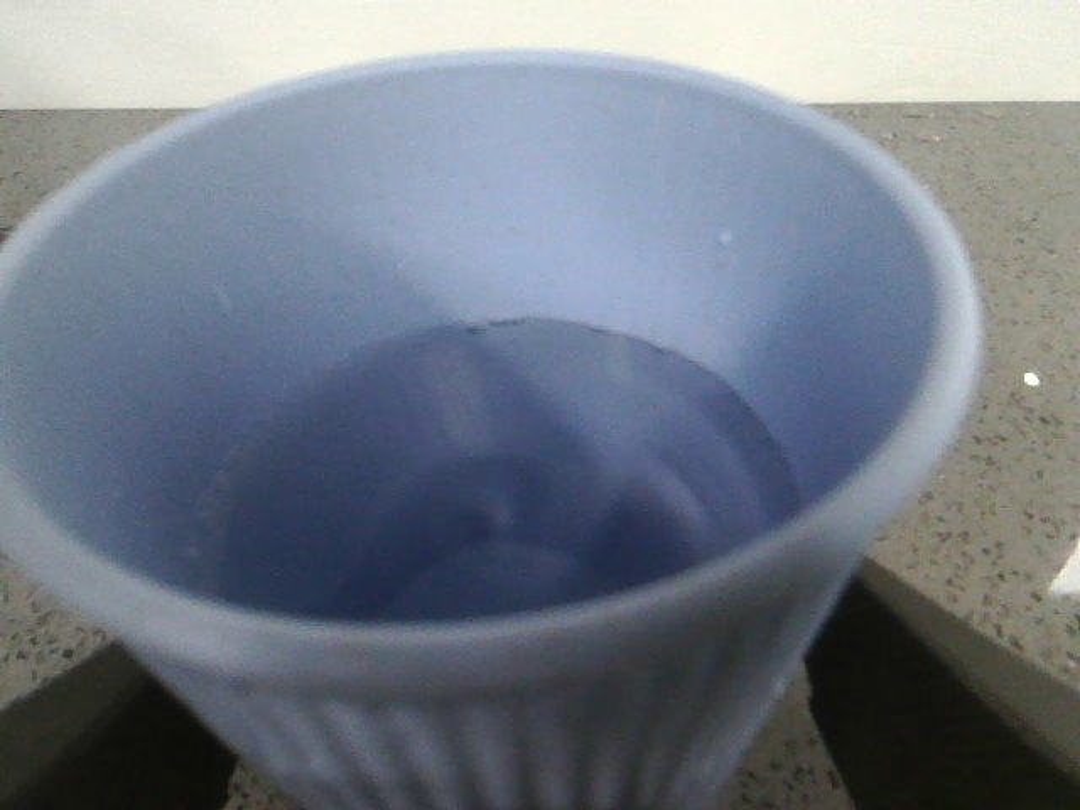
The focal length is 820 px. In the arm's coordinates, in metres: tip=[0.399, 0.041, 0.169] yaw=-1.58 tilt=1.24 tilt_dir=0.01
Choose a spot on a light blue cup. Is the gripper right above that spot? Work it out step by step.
Light blue cup: at (687, 211)
Where the gripper would land: (553, 634)
Offset right in the picture: about 0.023 m
Offset up in the picture: about 0.029 m
Picture right, in the arm's axes = (cos(yaw), sin(yaw)) = (cos(-1.58), sin(-1.58)) = (-0.009, -1.000)
Picture up, in the arm's axes = (-sin(yaw), cos(yaw)) = (1.000, -0.009)
Move = offset right * picture right + offset up * picture up = 0.023 * (-0.009, -1.000) + 0.029 * (1.000, -0.009) = (0.029, -0.023) m
New position = tip + move = (0.399, 0.041) + (0.029, -0.023) = (0.428, 0.018) m
Length of the move = sqrt(0.029^2 + (-0.023)^2) = 0.037 m
Lined up (within 0.02 m)? 0.037 >= 0.02, so no
